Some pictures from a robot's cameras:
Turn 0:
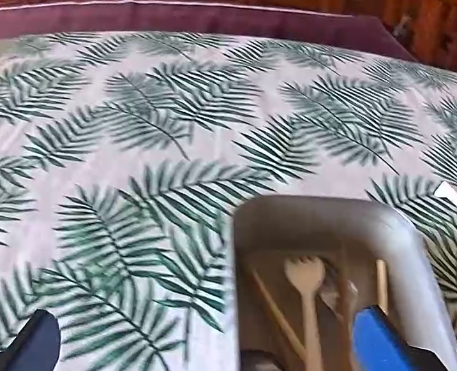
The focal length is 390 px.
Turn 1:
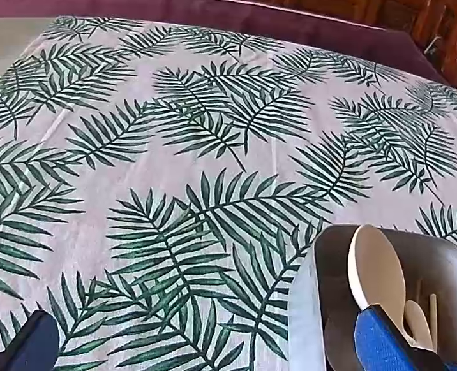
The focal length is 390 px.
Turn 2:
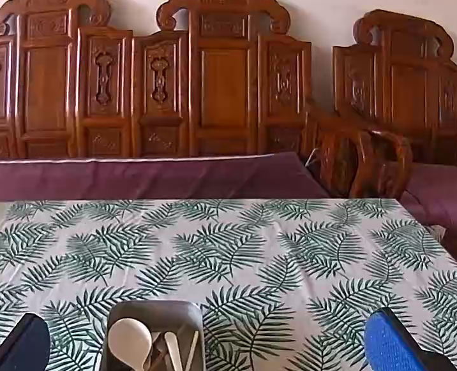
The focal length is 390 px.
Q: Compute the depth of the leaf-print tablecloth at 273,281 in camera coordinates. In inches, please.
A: 25.2
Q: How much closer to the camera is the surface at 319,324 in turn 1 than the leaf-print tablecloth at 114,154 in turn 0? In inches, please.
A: 6.6
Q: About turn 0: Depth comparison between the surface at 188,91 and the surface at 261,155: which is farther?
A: surface at 188,91
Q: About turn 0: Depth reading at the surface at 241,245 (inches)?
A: 9.8
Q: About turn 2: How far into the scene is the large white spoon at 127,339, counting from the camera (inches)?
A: 17.6
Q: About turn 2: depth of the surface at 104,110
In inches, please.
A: 56.9
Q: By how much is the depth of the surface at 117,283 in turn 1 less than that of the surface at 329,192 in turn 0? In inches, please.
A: 3.8
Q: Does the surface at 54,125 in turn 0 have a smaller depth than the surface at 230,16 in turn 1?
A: Yes
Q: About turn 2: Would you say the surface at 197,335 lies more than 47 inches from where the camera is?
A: No
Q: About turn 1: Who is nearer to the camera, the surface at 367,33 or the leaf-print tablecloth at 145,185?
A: leaf-print tablecloth at 145,185
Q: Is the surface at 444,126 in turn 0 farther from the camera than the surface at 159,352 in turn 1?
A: Yes
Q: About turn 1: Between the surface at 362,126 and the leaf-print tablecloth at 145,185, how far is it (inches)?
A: 10.2
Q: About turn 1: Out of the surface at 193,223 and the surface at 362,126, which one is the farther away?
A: surface at 362,126
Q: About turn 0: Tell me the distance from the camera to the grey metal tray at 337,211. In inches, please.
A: 9.8
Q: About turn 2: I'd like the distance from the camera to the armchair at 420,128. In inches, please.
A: 62.3
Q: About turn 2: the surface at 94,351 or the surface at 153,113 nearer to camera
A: surface at 94,351
